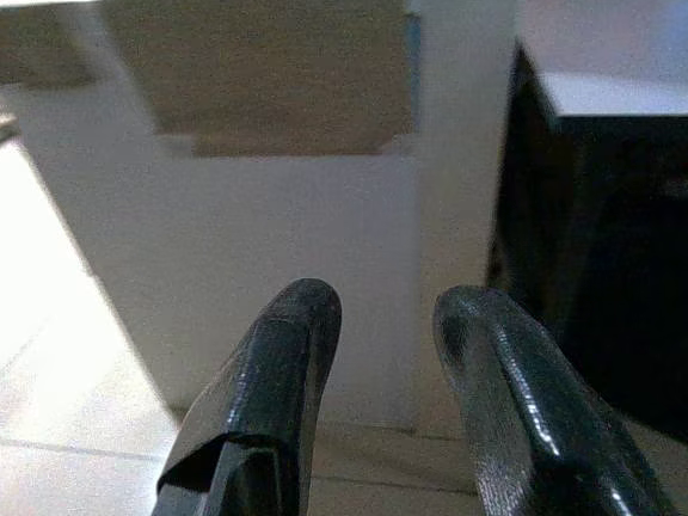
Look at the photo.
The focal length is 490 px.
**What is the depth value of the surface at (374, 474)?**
Approximately 87.3 centimetres.

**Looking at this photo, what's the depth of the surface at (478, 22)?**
Approximately 46.2 centimetres.

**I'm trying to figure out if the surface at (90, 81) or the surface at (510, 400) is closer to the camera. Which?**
The surface at (510, 400).

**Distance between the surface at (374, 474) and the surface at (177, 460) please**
Approximately 89.5 centimetres.

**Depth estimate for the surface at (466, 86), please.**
Approximately 50.1 centimetres.

